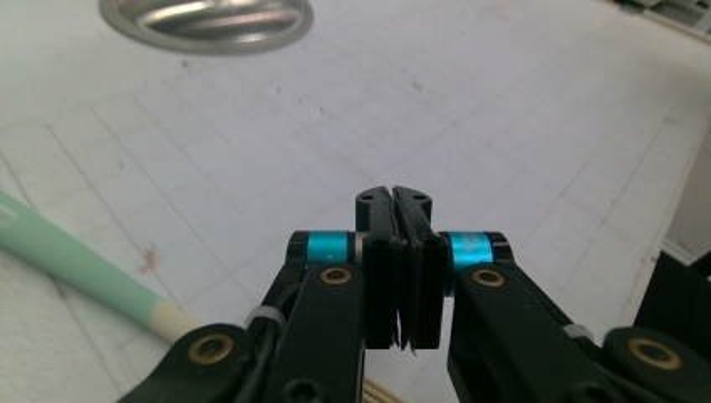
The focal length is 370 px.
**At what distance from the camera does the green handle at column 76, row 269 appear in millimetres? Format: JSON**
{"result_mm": 127}

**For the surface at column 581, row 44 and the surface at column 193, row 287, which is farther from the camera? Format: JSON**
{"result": "surface at column 581, row 44"}

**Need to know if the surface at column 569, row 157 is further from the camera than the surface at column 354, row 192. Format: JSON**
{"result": true}

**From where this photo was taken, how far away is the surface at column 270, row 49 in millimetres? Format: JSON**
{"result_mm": 247}

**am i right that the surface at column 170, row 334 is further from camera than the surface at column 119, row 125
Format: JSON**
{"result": false}

